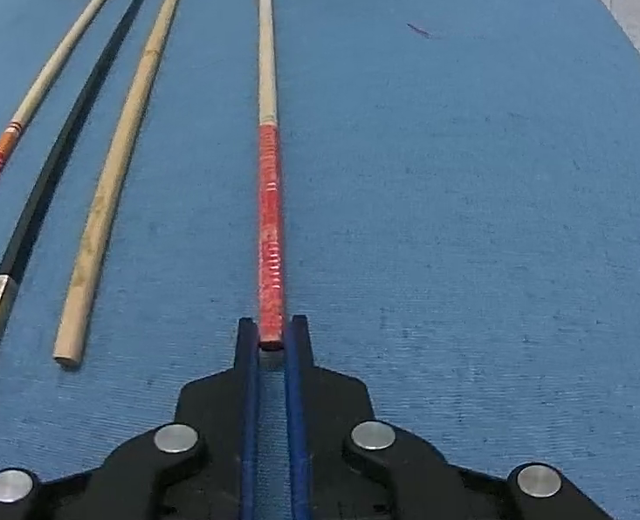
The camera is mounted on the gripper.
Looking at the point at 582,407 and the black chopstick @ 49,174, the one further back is the black chopstick @ 49,174.
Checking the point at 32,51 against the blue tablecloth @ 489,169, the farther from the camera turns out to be the point at 32,51.
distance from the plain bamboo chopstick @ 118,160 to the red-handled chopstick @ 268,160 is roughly 5.3 cm
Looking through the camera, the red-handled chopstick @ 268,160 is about 16.6 cm away.
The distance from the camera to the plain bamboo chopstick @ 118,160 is 17.2 cm.
